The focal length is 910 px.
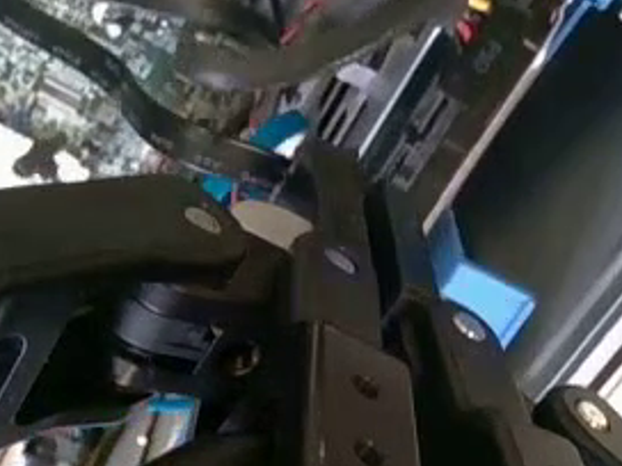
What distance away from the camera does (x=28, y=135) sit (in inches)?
13.65

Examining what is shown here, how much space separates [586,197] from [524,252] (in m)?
0.03

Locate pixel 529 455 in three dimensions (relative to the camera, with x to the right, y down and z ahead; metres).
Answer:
(0.024, 0.024, 0.098)

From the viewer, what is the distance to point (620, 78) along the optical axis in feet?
0.88

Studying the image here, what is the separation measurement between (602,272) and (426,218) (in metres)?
0.05

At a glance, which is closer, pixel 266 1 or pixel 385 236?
pixel 385 236

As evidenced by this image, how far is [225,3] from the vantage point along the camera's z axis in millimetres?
316

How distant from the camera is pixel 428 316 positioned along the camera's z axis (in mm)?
130

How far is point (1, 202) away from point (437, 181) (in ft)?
0.42

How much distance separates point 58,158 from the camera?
0.35m

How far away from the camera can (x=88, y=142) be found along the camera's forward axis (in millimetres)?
347

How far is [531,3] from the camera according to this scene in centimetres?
19.1

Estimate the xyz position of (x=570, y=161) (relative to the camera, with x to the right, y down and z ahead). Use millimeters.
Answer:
(77, -21, 270)

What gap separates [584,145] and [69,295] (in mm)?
203

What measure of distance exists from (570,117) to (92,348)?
21.1 centimetres

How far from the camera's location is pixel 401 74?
0.691 ft

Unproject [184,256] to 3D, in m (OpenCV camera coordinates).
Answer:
(-0.015, 0.003, 0.107)

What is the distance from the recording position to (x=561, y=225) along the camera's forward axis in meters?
0.26

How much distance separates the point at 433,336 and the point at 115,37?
238 mm
